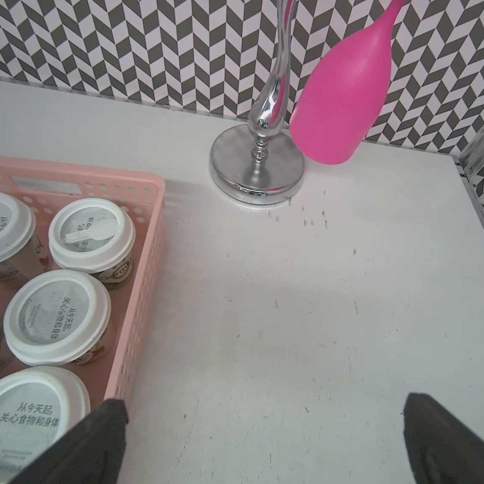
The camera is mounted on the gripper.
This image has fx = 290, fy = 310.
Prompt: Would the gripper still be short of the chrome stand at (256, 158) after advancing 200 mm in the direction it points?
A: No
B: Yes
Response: B

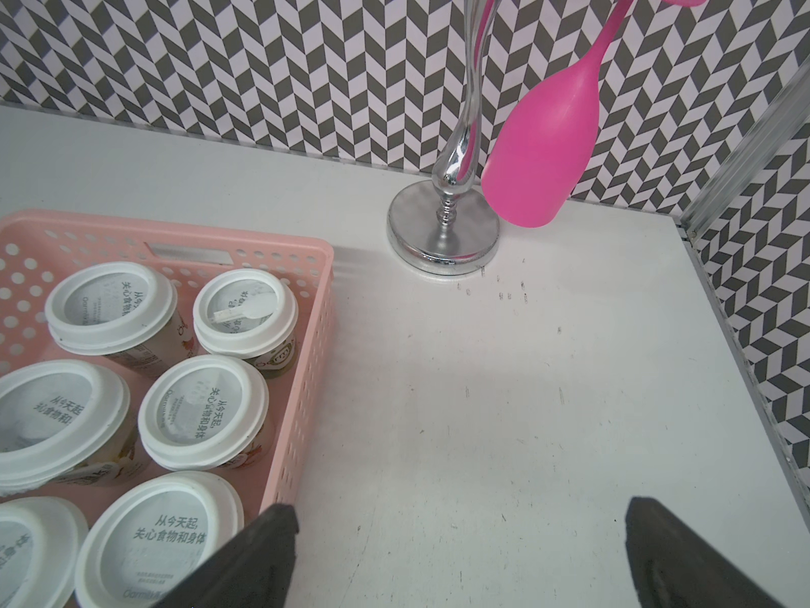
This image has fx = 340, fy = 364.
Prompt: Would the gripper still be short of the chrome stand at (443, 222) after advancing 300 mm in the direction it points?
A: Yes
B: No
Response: A

